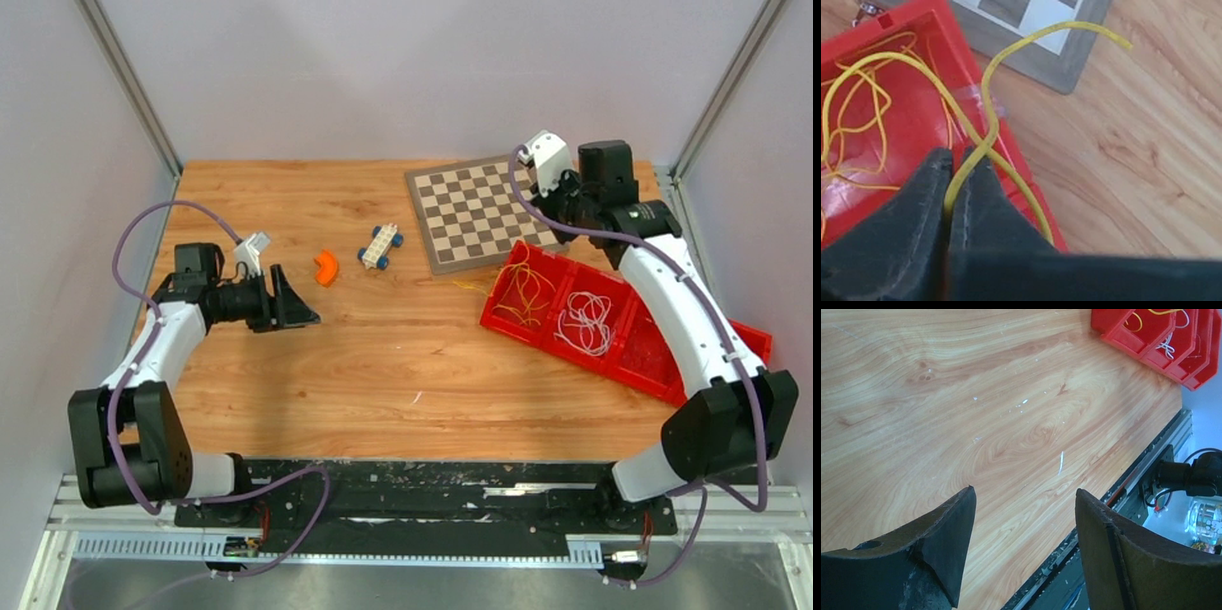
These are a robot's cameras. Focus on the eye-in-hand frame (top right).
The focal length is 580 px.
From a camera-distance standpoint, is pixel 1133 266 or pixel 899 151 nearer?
pixel 1133 266

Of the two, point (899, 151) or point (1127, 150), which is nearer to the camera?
point (899, 151)

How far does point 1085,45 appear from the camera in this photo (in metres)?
0.40

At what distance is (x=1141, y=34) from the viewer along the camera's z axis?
43.7cm

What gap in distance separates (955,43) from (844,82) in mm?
92

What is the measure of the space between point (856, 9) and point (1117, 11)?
0.622 ft

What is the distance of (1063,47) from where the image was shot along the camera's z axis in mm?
389

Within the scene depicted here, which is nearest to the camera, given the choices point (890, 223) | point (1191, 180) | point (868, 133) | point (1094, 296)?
point (1094, 296)

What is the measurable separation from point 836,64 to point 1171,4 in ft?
0.87

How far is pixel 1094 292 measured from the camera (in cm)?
3.4

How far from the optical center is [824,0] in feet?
1.16

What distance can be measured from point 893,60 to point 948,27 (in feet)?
0.22

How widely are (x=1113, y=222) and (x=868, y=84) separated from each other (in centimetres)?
20.7

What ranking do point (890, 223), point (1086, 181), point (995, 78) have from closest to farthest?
point (890, 223) < point (995, 78) < point (1086, 181)

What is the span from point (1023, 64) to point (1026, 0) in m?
0.04

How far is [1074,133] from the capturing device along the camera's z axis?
1.396 feet

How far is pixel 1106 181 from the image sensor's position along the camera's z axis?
43.9 cm

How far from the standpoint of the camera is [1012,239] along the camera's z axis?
89 millimetres

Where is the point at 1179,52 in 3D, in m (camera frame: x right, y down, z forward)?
(0.121, -0.076, 0.451)

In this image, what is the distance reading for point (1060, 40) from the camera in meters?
0.39

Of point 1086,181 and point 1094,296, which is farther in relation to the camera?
point 1086,181

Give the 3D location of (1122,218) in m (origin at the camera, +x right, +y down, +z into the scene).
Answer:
(0.074, 0.049, 0.447)

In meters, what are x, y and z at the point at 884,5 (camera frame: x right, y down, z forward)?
(-0.085, -0.089, 0.344)
